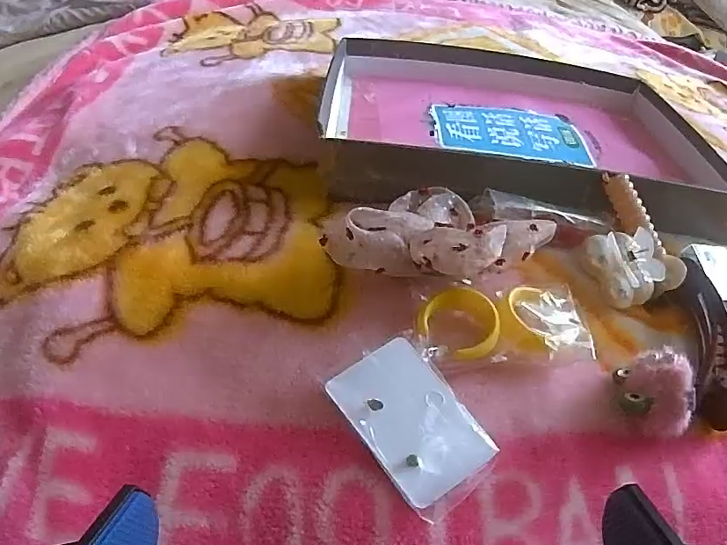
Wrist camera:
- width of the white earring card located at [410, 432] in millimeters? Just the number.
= 42
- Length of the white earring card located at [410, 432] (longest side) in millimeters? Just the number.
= 65
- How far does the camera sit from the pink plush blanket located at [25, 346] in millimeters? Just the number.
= 225
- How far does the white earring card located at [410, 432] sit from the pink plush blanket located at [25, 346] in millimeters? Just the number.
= 188
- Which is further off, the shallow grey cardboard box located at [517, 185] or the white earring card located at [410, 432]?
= shallow grey cardboard box
